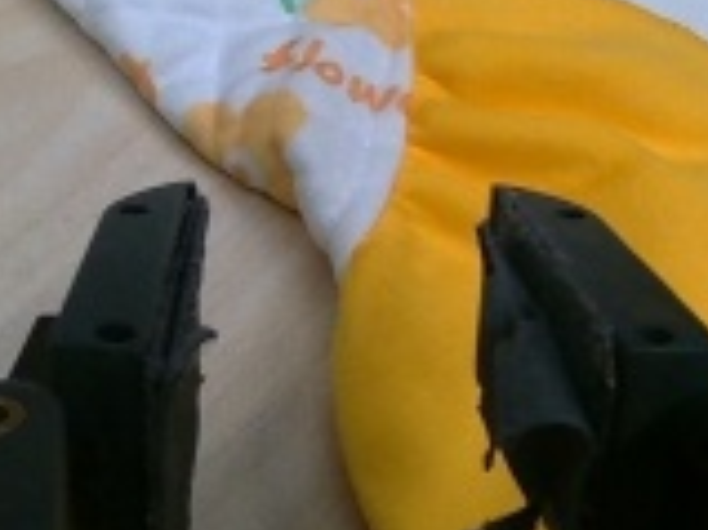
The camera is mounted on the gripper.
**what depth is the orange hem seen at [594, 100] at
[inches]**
about 6.3 in

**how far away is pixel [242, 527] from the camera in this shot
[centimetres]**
about 12.3 cm

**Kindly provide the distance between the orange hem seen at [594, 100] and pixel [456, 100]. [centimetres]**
about 2.2 cm

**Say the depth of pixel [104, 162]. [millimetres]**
about 144 mm

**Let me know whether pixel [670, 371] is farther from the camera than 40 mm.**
yep

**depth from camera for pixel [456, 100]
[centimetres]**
about 15.7 cm

